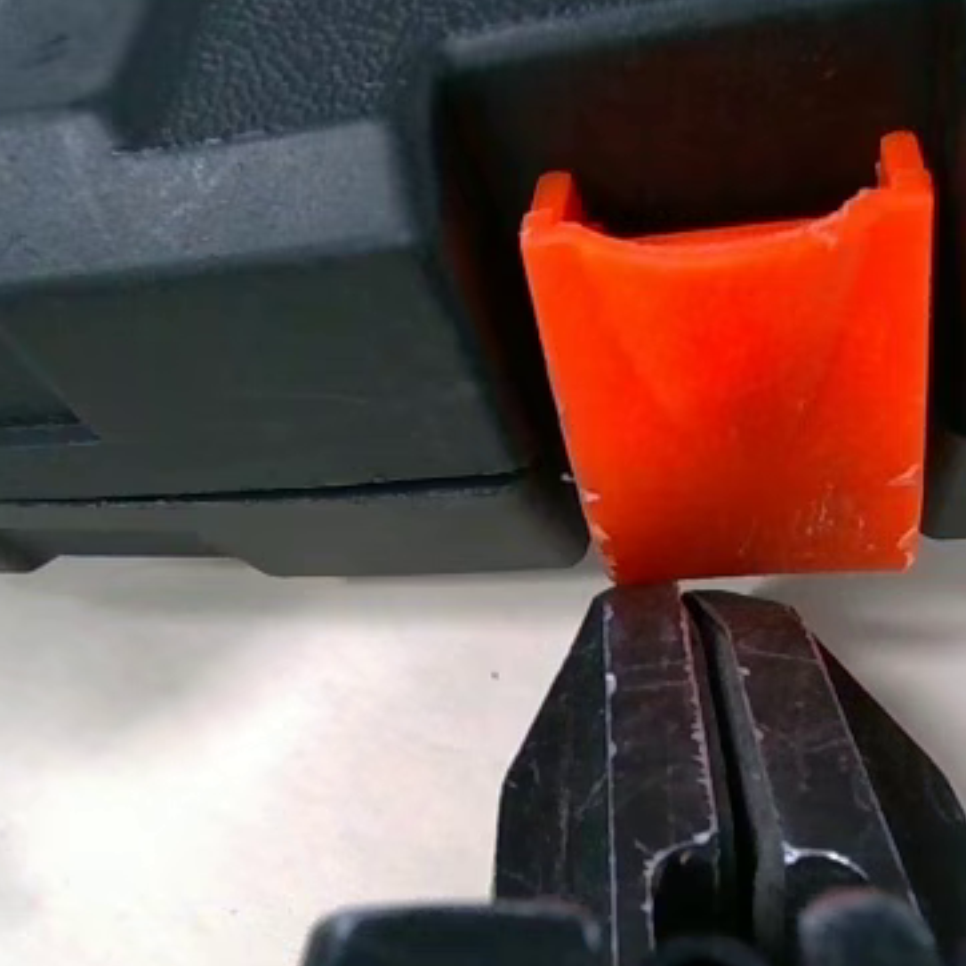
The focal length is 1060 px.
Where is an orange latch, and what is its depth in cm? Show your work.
Position in the image: (740, 366)
Opposite edges: (555, 390), (926, 347)
Size in the image = sqrt((926 - 555)**2 + (390 - 347)**2) = 373 px
Physical size ~ 2.8 cm
Depth = focal length * physical size / size in the image = 1060 * 2.8 / 373 = 8.0 cm
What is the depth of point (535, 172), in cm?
7.4
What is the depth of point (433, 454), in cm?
8.8
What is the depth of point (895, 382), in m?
0.079
